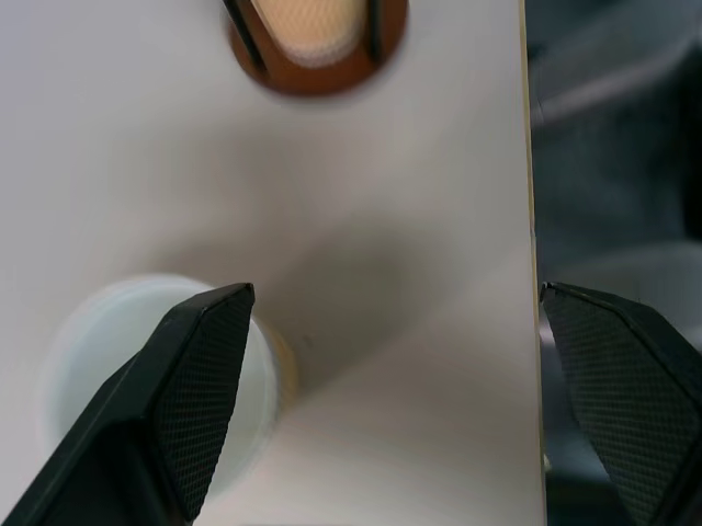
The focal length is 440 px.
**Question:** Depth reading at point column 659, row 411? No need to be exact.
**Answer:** 65 millimeters

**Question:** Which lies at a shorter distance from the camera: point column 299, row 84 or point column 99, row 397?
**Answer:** point column 99, row 397

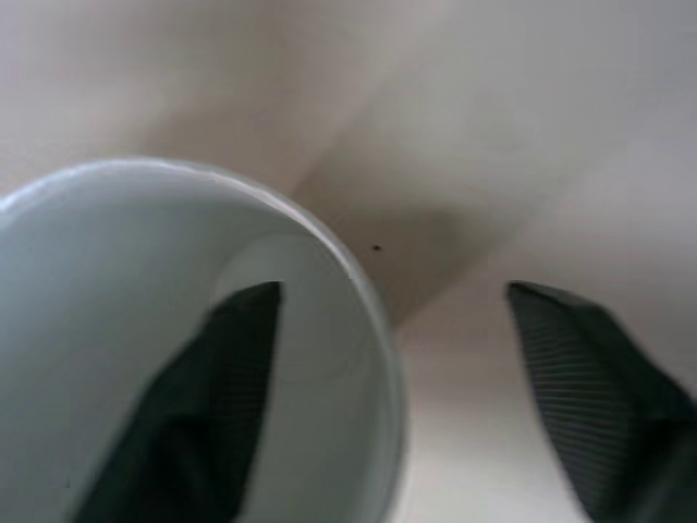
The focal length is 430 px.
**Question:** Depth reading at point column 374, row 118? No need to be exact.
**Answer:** 137 millimeters

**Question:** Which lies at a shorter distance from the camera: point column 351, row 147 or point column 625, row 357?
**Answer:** point column 625, row 357

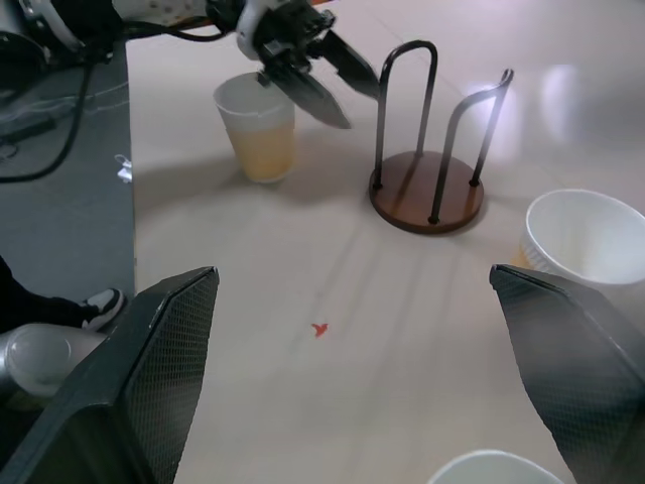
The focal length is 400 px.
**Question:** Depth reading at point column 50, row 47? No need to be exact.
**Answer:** 306 millimeters

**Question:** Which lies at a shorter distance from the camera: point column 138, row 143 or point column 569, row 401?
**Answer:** point column 569, row 401

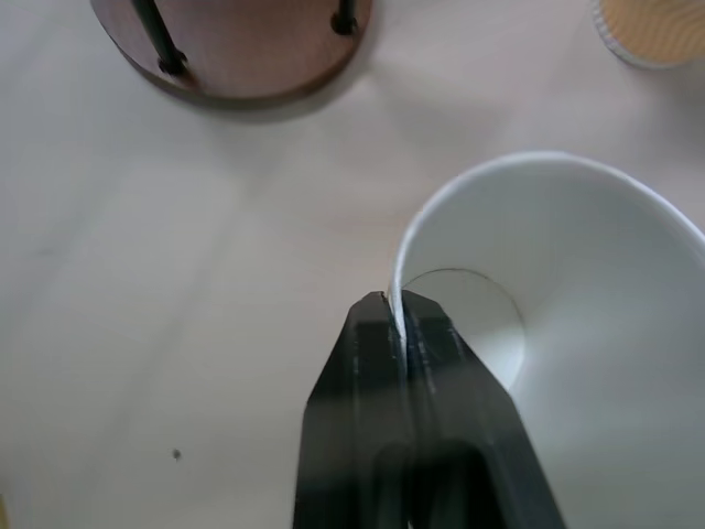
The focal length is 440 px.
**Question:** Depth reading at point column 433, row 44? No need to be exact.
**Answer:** 179 millimeters

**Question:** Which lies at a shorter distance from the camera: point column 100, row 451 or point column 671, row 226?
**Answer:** point column 671, row 226

